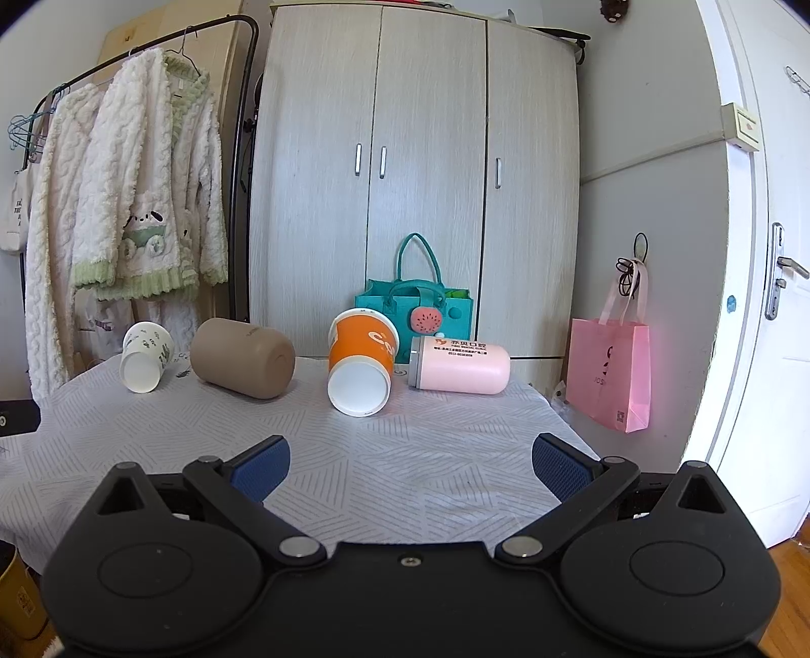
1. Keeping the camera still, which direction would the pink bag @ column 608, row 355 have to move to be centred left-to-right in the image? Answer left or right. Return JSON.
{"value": "left"}
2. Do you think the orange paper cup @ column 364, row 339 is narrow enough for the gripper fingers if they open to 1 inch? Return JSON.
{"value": false}
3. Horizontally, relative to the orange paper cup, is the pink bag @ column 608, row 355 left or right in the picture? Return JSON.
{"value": "right"}
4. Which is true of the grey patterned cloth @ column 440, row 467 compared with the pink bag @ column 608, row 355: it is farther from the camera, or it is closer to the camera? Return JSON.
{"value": "closer"}
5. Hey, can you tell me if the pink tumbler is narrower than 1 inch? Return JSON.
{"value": false}
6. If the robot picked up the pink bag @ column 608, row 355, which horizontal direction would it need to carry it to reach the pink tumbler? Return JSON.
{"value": "left"}
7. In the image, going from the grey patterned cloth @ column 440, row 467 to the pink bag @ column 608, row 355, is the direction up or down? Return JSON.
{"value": "up"}
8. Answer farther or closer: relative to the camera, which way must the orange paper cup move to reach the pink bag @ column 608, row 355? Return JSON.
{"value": "farther"}
